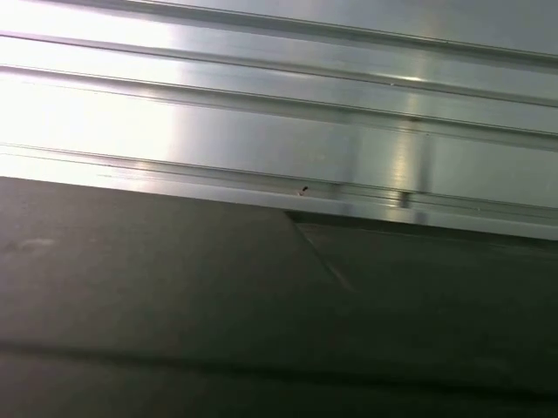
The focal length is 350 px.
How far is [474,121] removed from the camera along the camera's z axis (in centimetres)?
19.6

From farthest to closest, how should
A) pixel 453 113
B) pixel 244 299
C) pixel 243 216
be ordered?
pixel 453 113, pixel 243 216, pixel 244 299

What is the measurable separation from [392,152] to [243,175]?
8.9 centimetres

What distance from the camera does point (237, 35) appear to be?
0.180 m

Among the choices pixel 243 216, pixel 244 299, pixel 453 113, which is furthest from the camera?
pixel 453 113

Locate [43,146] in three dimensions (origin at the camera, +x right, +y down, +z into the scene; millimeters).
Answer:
(-138, -39, 201)

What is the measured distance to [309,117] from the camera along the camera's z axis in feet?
0.657

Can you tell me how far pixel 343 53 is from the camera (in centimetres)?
19.0

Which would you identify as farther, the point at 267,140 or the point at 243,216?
the point at 267,140

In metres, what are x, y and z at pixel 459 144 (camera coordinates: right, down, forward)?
(0.107, -0.041, 0.203)

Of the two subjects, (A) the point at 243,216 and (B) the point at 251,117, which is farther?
(B) the point at 251,117

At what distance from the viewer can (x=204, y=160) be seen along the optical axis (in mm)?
203

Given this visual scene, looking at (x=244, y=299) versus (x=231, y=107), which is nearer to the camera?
(x=244, y=299)

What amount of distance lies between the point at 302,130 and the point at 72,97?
0.135 metres

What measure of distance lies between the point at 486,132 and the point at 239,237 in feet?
0.517

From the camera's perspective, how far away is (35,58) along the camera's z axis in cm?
18.8

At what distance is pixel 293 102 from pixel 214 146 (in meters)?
0.052

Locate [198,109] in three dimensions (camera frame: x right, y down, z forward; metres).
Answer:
(-0.046, -0.060, 0.198)

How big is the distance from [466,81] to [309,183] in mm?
104

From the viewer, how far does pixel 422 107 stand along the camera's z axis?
0.643 ft

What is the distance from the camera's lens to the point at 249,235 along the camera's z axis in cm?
16.1

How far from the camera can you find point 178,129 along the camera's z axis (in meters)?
0.200

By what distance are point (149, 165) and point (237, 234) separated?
81 millimetres
